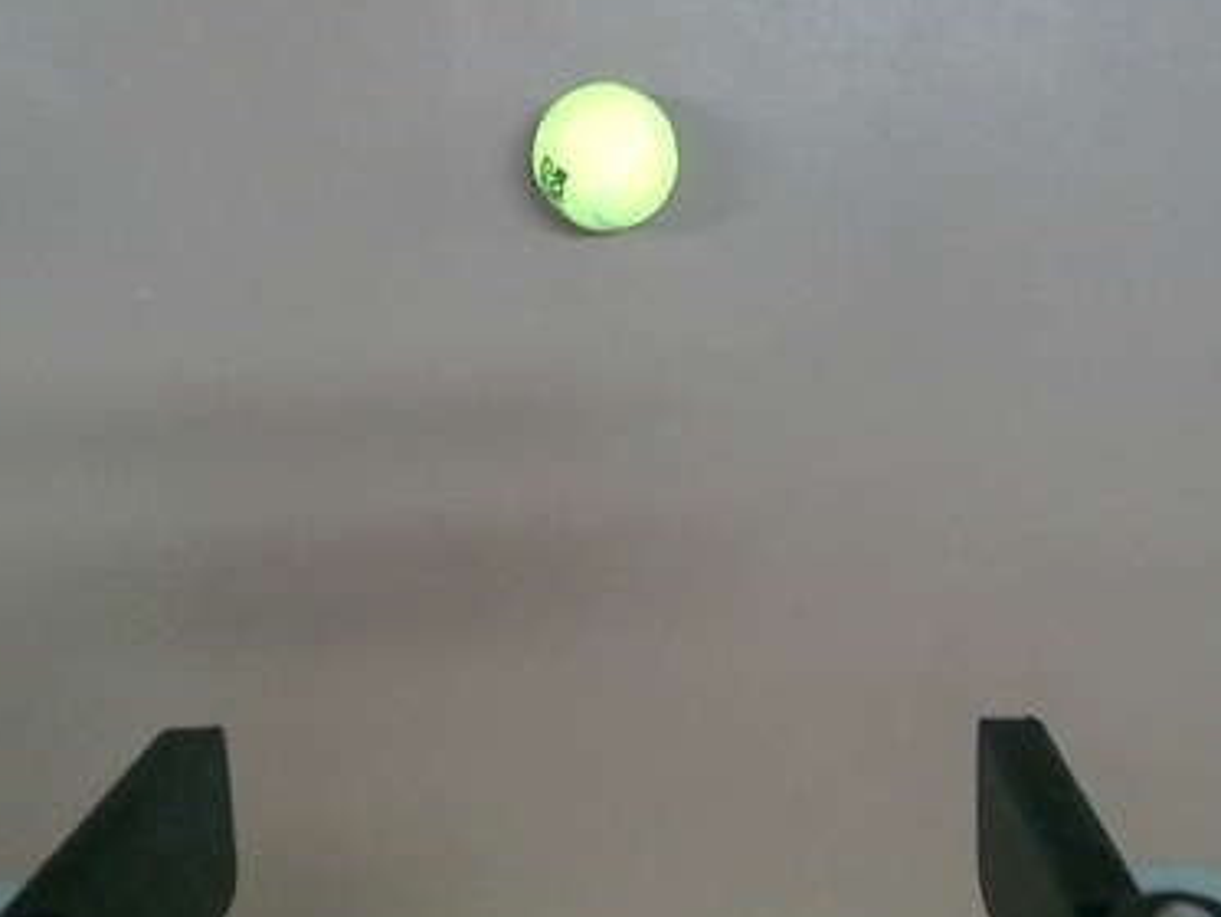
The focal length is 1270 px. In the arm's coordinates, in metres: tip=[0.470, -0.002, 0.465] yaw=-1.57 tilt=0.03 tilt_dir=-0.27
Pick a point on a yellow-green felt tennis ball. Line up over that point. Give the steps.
Yellow-green felt tennis ball: pixel (603, 139)
Where the gripper would land: (651, 319)
Gap right in the picture ≈ -0.019 m
Gap up in the picture ≈ 0.088 m
Picture right, in the arm's axes = (cos(yaw), sin(yaw)) = (cos(-1.57), sin(-1.57)) = (0.001, -1.000)
Picture up, in the arm's axes = (-sin(yaw), cos(yaw)) = (1.000, 0.001)
Move = gap right × picture right + gap up × picture up = -0.019 × (0.001, -1.000) + 0.088 × (1.000, 0.001) = (0.088, 0.019) m
Target = tip + move = (0.470, -0.002) + (0.088, 0.019) = (0.558, 0.017) m
Distance to move = √(0.088² + 0.019²) = 0.090 m
Lined up before moving (within 0.02 m)? 0.090 ≥ 0.02, so no
